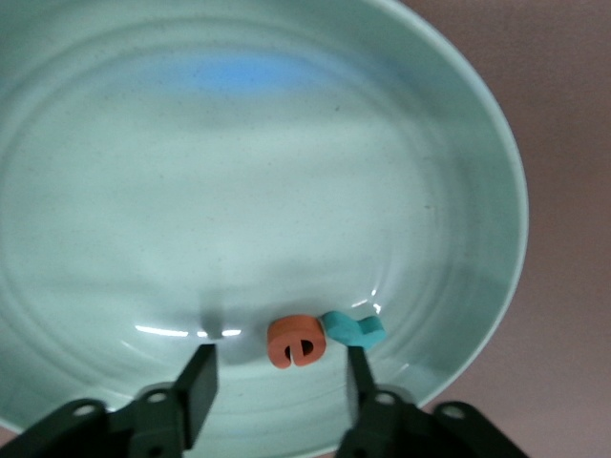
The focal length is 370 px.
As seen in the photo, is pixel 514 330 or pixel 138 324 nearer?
pixel 138 324

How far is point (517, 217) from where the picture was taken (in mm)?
113

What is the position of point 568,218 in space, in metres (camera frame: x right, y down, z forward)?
(0.107, -0.005, 0.150)

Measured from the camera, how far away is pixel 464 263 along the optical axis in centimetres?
13.9

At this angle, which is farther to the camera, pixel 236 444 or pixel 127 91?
pixel 236 444

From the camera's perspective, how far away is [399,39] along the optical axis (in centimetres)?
8.7

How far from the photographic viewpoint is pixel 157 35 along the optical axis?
0.303 feet

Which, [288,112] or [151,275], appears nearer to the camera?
[288,112]

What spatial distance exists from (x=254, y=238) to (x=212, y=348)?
0.052 m

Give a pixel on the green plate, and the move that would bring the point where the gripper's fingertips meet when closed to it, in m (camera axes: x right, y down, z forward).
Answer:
(449,142), offset (0.054, -0.087, -0.051)

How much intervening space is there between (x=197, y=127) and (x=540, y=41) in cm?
10.8

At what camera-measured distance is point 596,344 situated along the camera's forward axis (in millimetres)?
199

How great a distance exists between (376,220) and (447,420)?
0.067 metres

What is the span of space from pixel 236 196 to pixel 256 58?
0.044 metres

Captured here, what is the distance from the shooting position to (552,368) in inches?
8.13

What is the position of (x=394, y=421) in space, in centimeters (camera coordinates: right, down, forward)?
(2.5, 5.4, 10.4)

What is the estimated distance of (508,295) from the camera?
0.423 ft

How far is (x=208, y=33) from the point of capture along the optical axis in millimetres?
94
